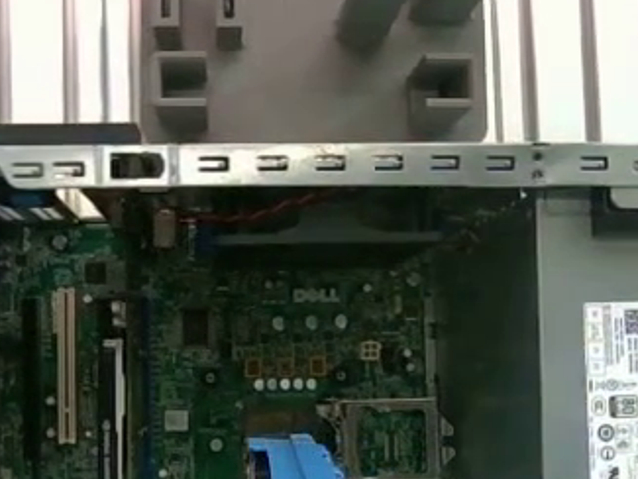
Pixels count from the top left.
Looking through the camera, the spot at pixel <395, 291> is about 45 centimeters away.
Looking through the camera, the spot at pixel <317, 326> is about 44 centimeters away.
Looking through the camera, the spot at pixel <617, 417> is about 31 centimeters away.
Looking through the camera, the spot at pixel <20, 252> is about 43 centimeters away.
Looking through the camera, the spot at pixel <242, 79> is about 47 centimeters away.
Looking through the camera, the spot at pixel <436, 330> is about 45 centimeters away.
